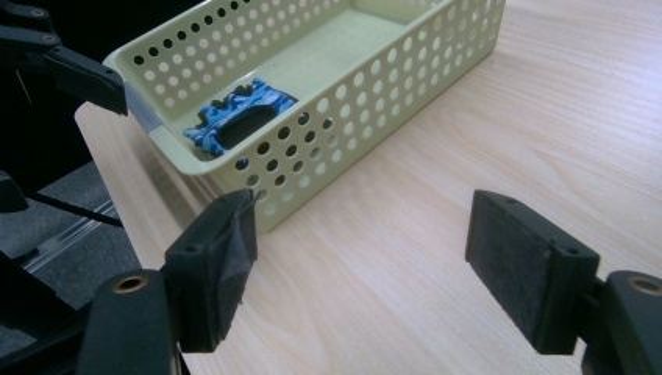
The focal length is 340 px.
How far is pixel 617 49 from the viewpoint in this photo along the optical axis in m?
0.28

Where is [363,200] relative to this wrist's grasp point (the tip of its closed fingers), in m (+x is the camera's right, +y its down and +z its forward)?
(0.015, 0.003, 0.131)

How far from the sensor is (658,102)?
23.6 cm

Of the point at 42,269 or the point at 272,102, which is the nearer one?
the point at 272,102

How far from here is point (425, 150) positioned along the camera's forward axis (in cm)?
25.7

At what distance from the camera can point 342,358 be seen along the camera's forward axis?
0.18m

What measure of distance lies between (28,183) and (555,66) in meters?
1.62

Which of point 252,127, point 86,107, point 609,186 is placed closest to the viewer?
point 609,186

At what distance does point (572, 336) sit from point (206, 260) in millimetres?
78

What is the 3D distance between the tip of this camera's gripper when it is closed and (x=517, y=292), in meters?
0.05

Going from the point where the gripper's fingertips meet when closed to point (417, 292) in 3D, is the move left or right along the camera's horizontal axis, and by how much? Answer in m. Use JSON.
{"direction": "right", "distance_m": 0.042}

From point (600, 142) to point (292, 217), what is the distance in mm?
217

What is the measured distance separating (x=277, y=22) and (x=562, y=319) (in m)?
0.38

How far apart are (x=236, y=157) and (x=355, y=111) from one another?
3.45 inches

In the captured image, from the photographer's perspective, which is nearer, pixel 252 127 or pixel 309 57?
pixel 252 127

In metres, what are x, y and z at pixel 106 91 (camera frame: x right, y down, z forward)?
(-0.122, -0.052, 0.184)

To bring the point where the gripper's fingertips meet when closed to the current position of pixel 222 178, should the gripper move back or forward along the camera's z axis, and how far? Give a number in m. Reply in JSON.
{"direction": "forward", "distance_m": 0.074}

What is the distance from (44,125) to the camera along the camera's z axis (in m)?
1.19

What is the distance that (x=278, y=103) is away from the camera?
292 mm

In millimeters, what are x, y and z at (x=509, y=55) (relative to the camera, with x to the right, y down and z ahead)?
(160, -117, 300)

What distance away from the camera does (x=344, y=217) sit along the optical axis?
0.783 ft

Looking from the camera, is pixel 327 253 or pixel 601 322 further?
pixel 327 253

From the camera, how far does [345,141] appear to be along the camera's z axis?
24.1cm

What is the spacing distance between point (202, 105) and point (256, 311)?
0.24 metres

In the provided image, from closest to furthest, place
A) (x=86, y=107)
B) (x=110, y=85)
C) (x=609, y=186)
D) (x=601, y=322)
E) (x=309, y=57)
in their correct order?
(x=601, y=322), (x=110, y=85), (x=609, y=186), (x=309, y=57), (x=86, y=107)

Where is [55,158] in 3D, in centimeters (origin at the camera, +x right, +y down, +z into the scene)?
(-103.4, -10.8, 126.7)

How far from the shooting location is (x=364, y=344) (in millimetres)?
187
